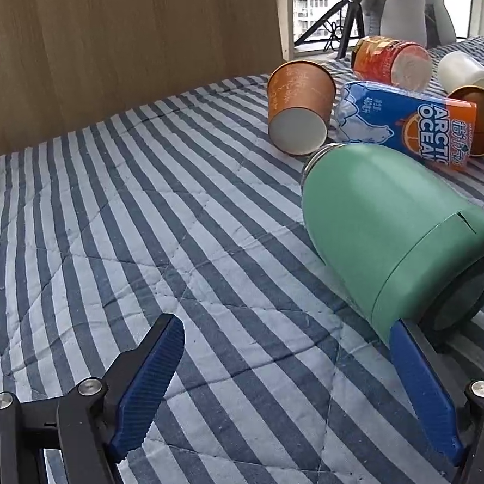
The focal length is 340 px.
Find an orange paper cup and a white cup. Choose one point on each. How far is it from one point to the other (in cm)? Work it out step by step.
Orange paper cup: at (301, 91), depth ≈ 27.8 cm
White cup: at (459, 68), depth ≈ 38.2 cm
Offset across the image ≈ 24.7 cm
Depth offset = 38.2 - 27.8 = 10.4 cm
Distance = sqrt(offset across the image^2 + depth offset^2) = sqrt(24.7^2 + 10.4^2) = 26.8 cm
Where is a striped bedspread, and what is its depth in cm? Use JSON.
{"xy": [286, 447], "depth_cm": 11.8}
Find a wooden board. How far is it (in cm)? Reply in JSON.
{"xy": [84, 5], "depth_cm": 32.3}
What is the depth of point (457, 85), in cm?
38.5
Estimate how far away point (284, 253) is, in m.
0.206
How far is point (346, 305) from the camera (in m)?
0.176
